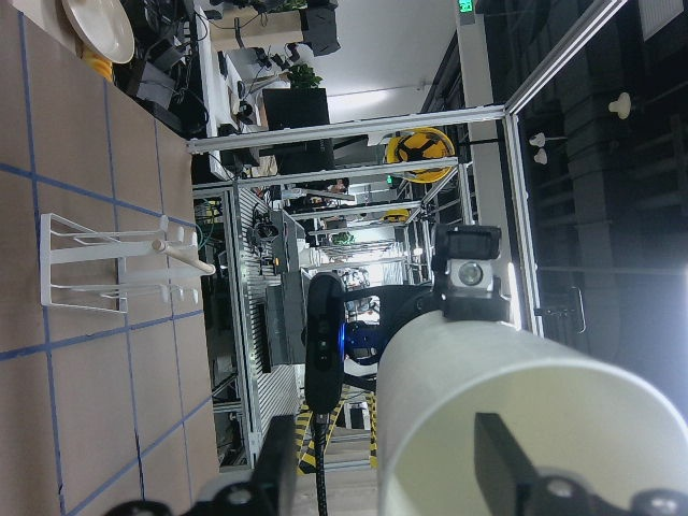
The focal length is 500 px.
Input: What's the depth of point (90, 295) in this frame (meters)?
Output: 0.812 meters
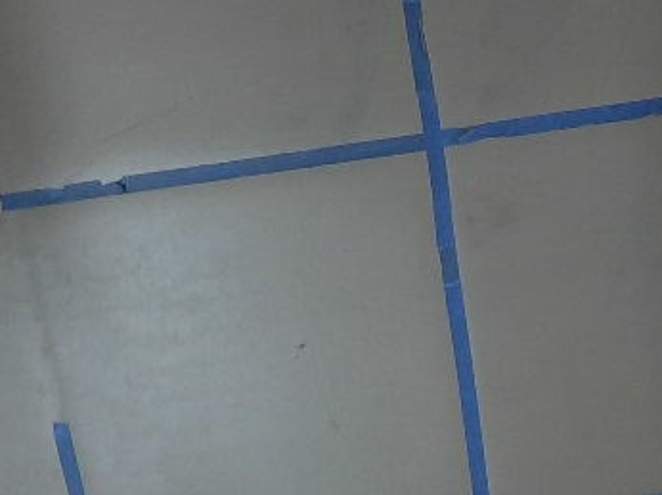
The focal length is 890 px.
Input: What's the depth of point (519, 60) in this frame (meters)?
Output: 0.481 meters
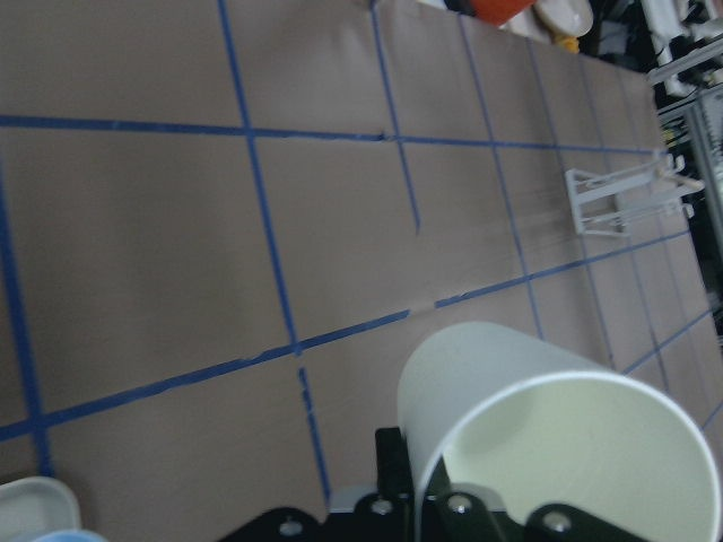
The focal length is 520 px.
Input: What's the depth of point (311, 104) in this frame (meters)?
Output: 0.647 meters
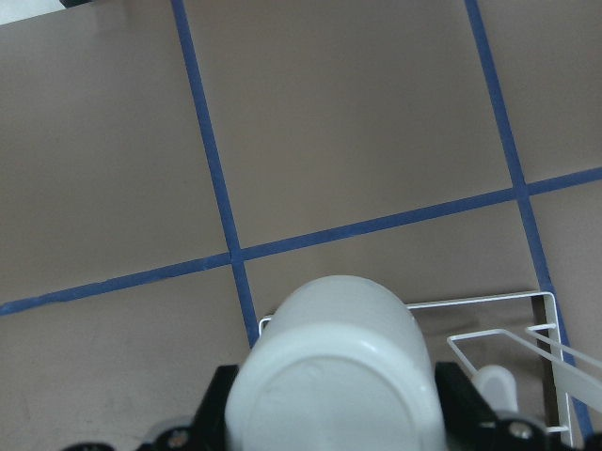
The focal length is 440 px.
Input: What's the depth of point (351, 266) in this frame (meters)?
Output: 0.350 meters
